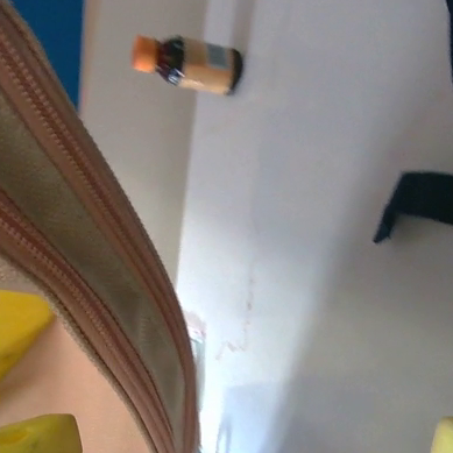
- Longest visible extent of the small orange-capped bottle seen at x=189, y=62, in centimeters?
- Approximately 10.4 centimetres
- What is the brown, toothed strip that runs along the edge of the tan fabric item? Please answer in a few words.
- A zipper
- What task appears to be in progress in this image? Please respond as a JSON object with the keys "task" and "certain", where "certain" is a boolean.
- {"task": "possibly handling a tan zippered fabric item or objects near it", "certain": false}
- need width of the small orange-capped bottle seen at x=189, y=62
[centimeters]
- Approximately 4.3 centimetres
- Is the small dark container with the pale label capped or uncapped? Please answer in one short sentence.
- It is capped.
